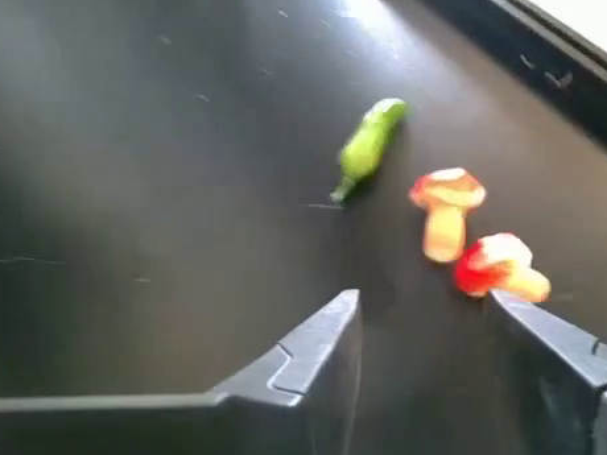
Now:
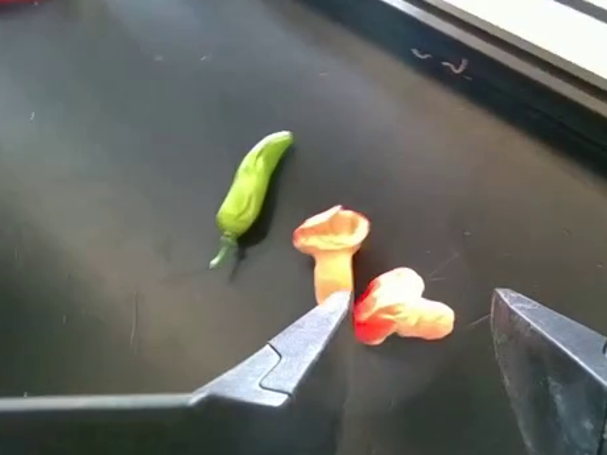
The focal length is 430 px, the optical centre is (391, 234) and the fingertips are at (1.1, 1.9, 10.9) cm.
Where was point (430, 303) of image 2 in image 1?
[531, 271]
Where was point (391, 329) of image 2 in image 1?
[500, 282]
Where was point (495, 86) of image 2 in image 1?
[589, 100]
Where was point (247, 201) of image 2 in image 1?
[370, 148]
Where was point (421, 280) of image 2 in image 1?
[526, 247]
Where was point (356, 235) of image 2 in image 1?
[475, 196]
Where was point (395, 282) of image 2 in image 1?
[502, 244]
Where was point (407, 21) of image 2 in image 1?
[517, 27]
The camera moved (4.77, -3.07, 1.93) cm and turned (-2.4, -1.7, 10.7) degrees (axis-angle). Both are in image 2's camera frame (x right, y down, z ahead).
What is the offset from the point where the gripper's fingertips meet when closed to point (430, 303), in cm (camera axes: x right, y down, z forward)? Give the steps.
In image 1: (531, 271)
Lens distortion: small
Without the rotation = (531, 271) rotated by (2.4, 1.7, -10.7) degrees = (548, 225)
Parallax in x = 548 − 430 = 118 px
Pixels from centre = 548 − 391 = 157 px
Depth = (focal length × move right − pixels from centre × move ahead) ÷ parallax = (430 × 4.77 − 157 × 1.93) ÷ 118 = (2051.1 − 303.01) ÷ 118 = 1748.09 ÷ 118 = 14.8 cm
Right of the camera = (x − centre x) × depth ÷ focal length = (430 − 391) × 14.8 ÷ 430 = 1.3 cm
Down from the camera = (y − centre y) × depth ÷ focal length = (303 − 234) × 14.8 ÷ 430 = 2.4 cm
From the fingertips = (right, down, depth) − fingertips = (1.3, 2.4, 14.8) − (1.1, 1.9, 10.9) = (0.2, 0.5, 3.9) cm
Between the fingers? no
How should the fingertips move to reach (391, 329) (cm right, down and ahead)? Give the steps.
In image 1: (500, 282)
Lens distortion: small
Without the rotation = (500, 282) rotated by (2.4, 1.7, -10.7) degrees = (519, 242)
Parallax in x = 519 − 391 = 128 px
Pixels from centre = 519 − 391 = 128 px
Depth = (focal length × move right − pixels from centre × move ahead) ÷ parallax = (430 × 4.77 − 128 × 1.93) ÷ 128 = (2051.1 − 247.04) ÷ 128 = 1804.06 ÷ 128 = 14.1 cm
Right of the camera = (x − centre x) × depth ÷ focal length = (391 − 391) × 14.1 ÷ 430 = 0.0 cm
Down from the camera = (y − centre y) × depth ÷ focal length = (329 − 234) × 14.1 ÷ 430 = 3.1 cm
From the fingertips = (right, down, depth) − fingertips = (0.0, 3.1, 14.1) − (1.1, 1.9, 10.9) = (-1.1, 1.2, 3.2) cm
Between the fingers? no
